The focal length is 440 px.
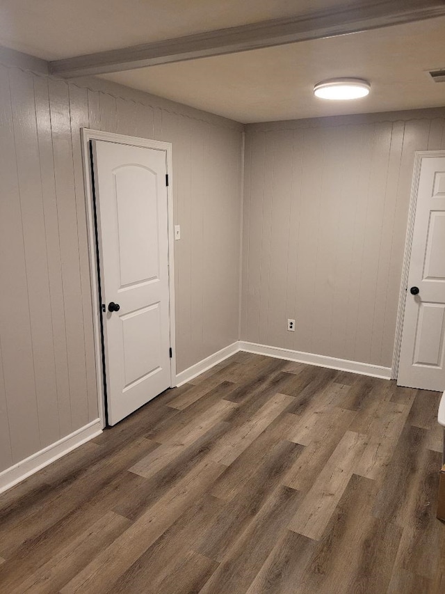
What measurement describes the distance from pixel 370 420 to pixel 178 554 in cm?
190

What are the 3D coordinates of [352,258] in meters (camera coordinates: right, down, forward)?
(1.23, -0.37, 4.16)

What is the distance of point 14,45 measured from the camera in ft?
7.20

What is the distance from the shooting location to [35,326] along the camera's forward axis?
2.59 m

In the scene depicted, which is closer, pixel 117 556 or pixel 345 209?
pixel 117 556

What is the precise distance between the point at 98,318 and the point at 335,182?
252 cm

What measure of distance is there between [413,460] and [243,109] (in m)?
2.96

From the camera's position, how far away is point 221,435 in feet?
10.4

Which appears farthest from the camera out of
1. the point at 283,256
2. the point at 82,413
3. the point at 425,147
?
the point at 283,256

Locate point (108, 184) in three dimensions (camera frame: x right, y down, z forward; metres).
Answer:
(-0.76, -0.75, 2.93)

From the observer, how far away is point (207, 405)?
3629mm

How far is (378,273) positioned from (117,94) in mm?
2683

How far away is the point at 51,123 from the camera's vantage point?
254 cm

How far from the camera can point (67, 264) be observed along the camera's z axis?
2748mm

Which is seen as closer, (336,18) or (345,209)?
(336,18)

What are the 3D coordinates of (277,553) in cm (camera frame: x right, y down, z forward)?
(26, 124, 211)

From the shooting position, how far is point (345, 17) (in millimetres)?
1683

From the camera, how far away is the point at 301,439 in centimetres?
313

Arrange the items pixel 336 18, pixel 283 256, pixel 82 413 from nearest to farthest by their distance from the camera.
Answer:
pixel 336 18 < pixel 82 413 < pixel 283 256

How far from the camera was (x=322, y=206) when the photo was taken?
421 centimetres

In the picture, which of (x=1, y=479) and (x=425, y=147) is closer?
(x=1, y=479)

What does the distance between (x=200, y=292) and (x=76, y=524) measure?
2.32m

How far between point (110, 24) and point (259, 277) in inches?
123
